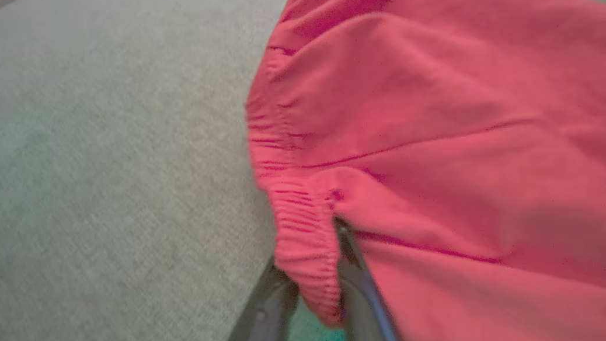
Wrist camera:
**How much extra distance from the camera does the spot at <38, 275> have compared with the spot at <429, 285>?
(A) 1.2 centimeters (B) 3.8 centimeters (C) 2.1 centimeters**
(B) 3.8 centimeters

**Camera-to-spot at <229, 35> range?
(A) 13.2 centimeters (B) 22.5 centimeters (C) 7.7 centimeters**
(B) 22.5 centimeters

**camera to the spot at <335, 77> distance pls
(A) 7.6 centimeters (B) 11.2 centimeters**
(B) 11.2 centimeters

**farther from camera: the spot at <39, 45> than the spot at <391, 34>?
(A) No (B) Yes**
(B) Yes

